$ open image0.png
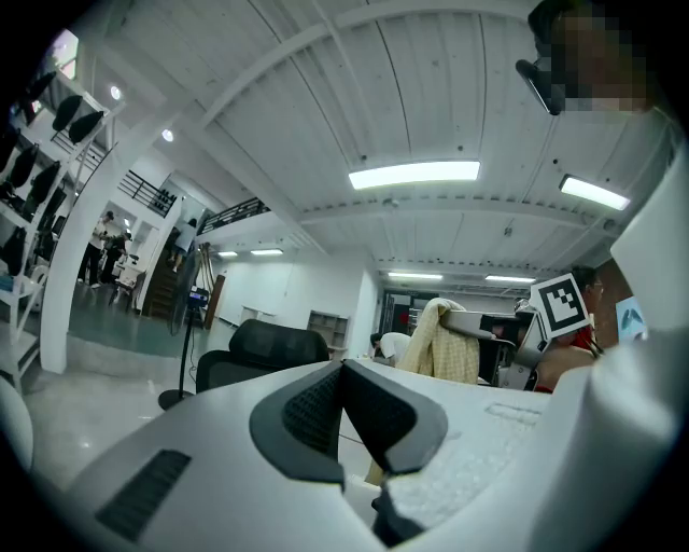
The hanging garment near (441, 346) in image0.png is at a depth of 0.20 m.
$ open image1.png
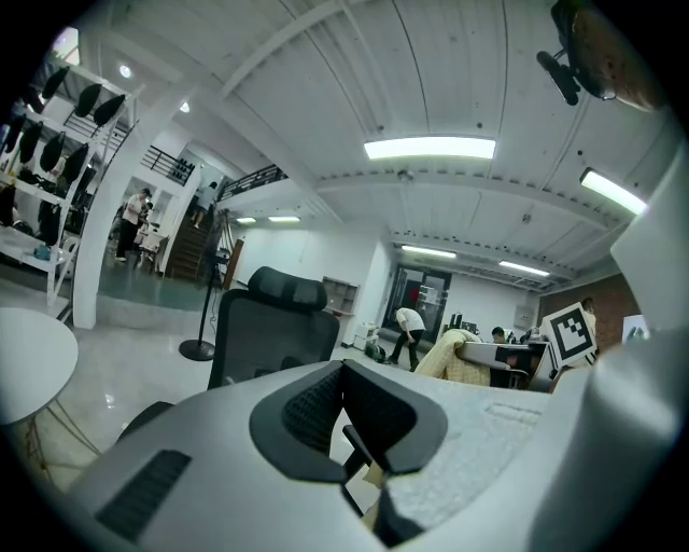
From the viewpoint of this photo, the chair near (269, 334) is 0.62 m away.
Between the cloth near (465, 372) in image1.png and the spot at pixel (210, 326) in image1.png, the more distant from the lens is the spot at pixel (210, 326) in image1.png.
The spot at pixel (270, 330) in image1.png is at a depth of 0.63 m.
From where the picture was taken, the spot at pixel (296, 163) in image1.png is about 2.24 m away.
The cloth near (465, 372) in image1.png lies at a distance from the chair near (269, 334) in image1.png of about 0.66 m.
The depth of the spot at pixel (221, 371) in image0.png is 0.42 m.
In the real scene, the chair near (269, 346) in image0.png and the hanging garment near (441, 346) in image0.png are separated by 0.55 m, point to point.
